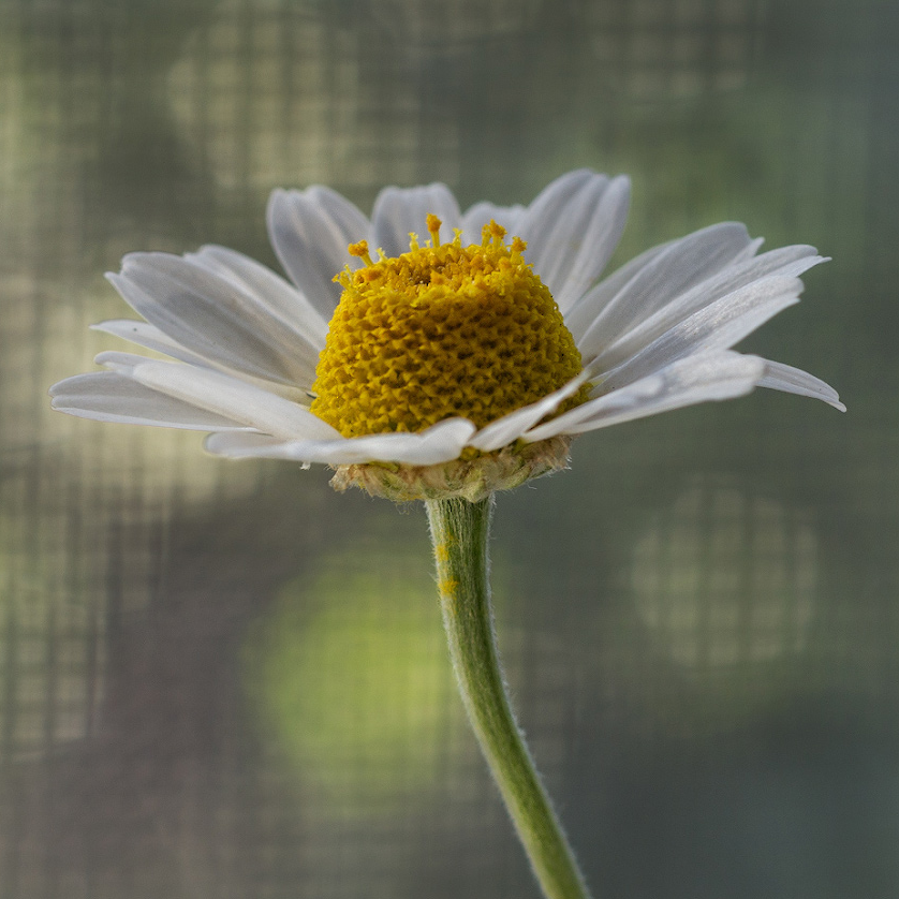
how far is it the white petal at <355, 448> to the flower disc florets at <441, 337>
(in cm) approx 0.8 centimetres
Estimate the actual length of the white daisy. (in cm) Around 2.6 centimetres long.
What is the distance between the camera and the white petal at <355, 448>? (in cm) The depth is 5.5 centimetres.
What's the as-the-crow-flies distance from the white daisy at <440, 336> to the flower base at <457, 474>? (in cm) approx 0.5 centimetres
